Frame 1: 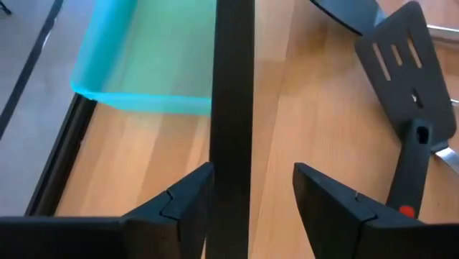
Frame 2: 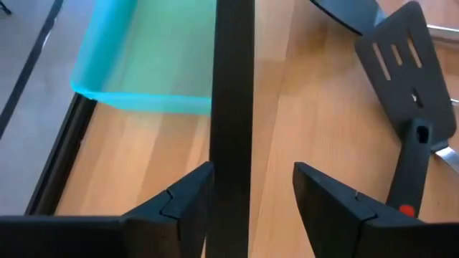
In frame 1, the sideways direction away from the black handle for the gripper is left.
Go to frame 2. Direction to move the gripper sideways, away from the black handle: left.
